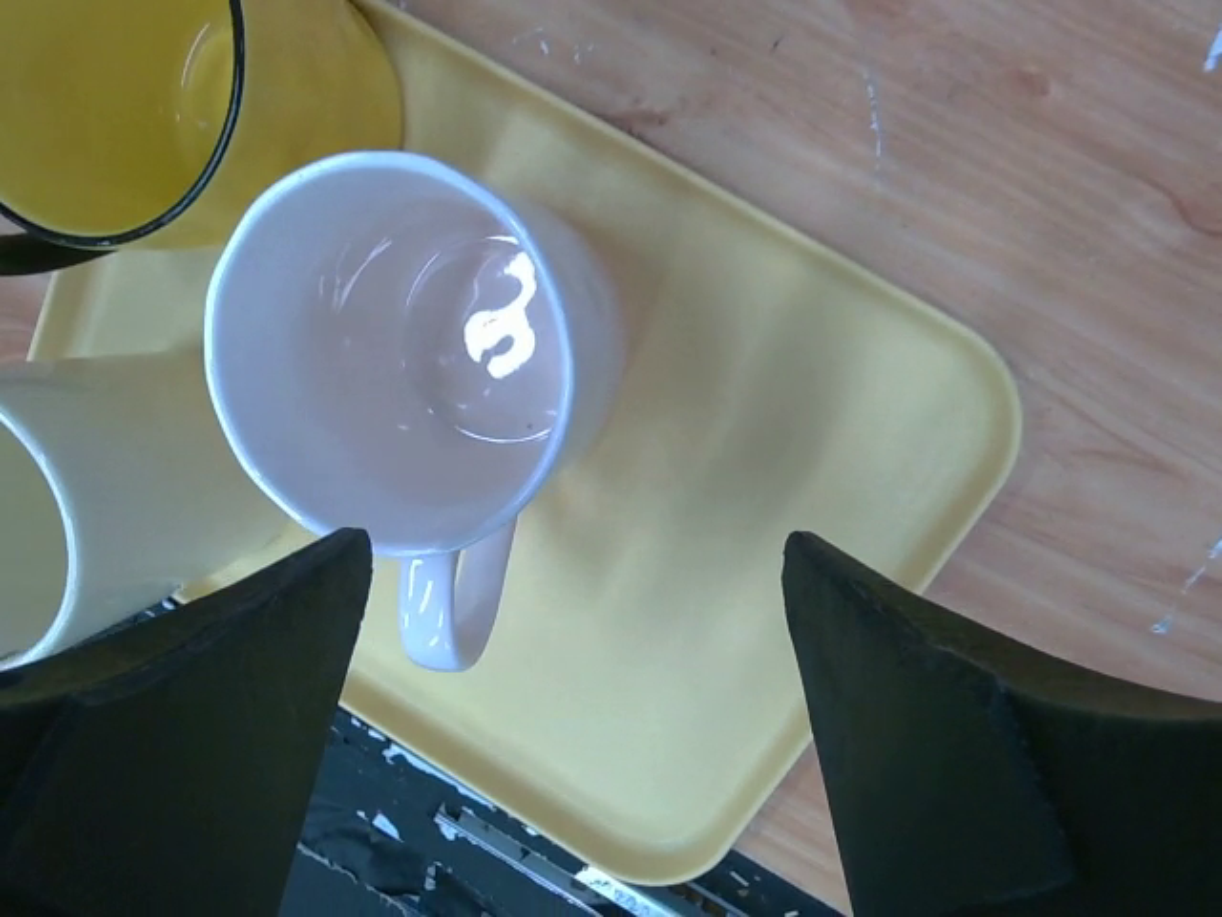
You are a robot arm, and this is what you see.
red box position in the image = Not found
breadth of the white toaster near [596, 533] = No white toaster in view
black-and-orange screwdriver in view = No
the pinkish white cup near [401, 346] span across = 8.7 centimeters
